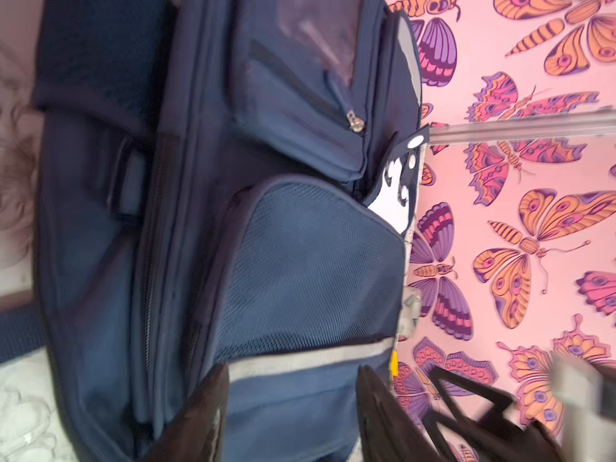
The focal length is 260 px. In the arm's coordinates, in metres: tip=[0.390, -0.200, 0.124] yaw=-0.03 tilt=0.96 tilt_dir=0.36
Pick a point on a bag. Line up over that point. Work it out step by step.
Bag: at (216, 251)
Where the gripper would land: (211, 340)
Error right in the image ≈ 0.011 m
Error up in the image ≈ 0.036 m
Image right, in the arm's axes = (cos(yaw), sin(yaw)) = (cos(-0.03), sin(-0.03)) = (1.000, -0.030)
Image up, in the arm's axes = (-sin(yaw), cos(yaw)) = (0.030, 1.000)
Move = error right · image right + error up · image up = 0.011 · (1.000, -0.030) + 0.036 · (0.030, 1.000) = (0.012, 0.036) m
Goal = tip + move = (0.390, -0.200) + (0.012, 0.036) = (0.402, -0.164) m
Distance to move = √(0.012² + 0.036²) = 0.038 m
Lined up to begin with (within 0.02 m)? 0.038 ≥ 0.02, so no
